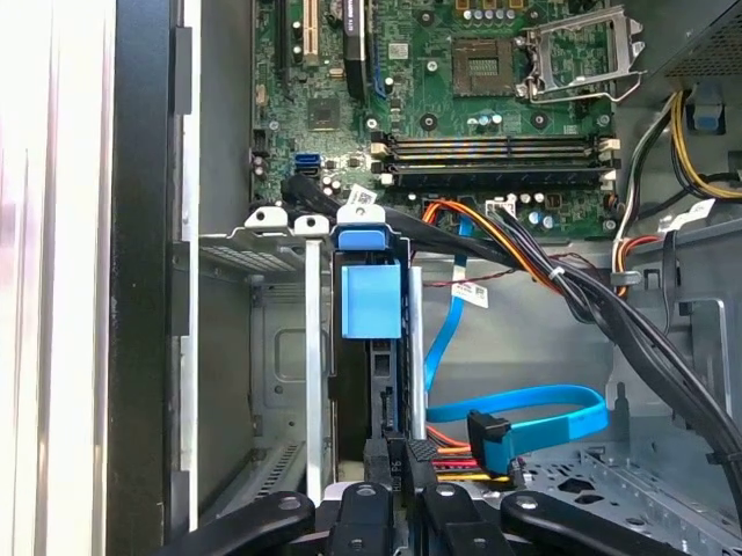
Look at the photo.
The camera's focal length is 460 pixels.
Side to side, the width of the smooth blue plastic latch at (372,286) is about 2.1 centimetres.
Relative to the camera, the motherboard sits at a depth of 31.3 centimetres.
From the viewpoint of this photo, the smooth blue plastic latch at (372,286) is 16.3 centimetres away.
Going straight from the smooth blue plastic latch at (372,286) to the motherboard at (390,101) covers 19.6 centimetres.
